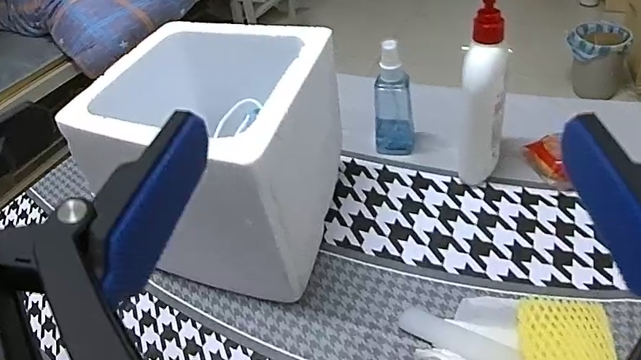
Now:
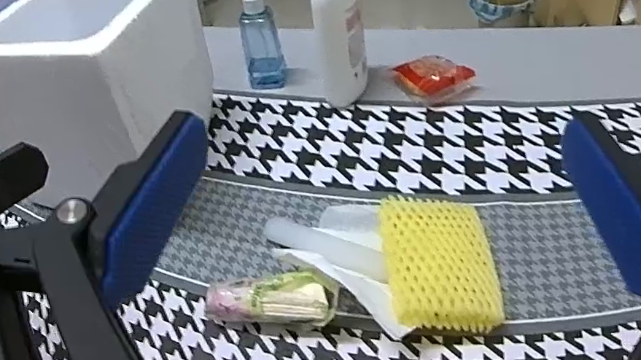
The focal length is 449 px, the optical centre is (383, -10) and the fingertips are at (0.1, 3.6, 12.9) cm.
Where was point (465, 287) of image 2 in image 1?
out of view
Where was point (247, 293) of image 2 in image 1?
out of view
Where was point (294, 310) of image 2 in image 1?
out of view
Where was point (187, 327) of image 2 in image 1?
out of view
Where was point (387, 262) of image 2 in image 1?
out of view
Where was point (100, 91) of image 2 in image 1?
[249, 197]
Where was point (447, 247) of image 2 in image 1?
[580, 349]
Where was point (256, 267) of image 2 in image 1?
[387, 356]
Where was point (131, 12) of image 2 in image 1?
[280, 104]
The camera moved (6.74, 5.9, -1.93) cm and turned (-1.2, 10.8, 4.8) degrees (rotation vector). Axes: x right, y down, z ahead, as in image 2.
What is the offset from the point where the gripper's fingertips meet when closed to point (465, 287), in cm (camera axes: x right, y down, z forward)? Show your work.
In image 1: out of view, so can't triangulate
Depth ≈ 20.7 cm
Right of the camera ≈ 4.6 cm
Down from the camera ≈ 16.6 cm
From the fingertips = (right, down, depth) - fingertips = (4.6, 16.6, 20.7) - (0.1, 3.6, 12.9) = (4.5, 13.0, 7.8) cm
Between the fingers? no
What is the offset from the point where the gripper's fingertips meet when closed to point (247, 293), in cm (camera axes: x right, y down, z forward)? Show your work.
In image 1: out of view, so can't triangulate
Depth ≈ 20.6 cm
Right of the camera ≈ -7.8 cm
Down from the camera ≈ 17.4 cm
From the fingertips = (right, down, depth) - fingertips = (-7.8, 17.4, 20.6) - (0.1, 3.6, 12.9) = (-7.9, 13.8, 7.7) cm
Between the fingers? no
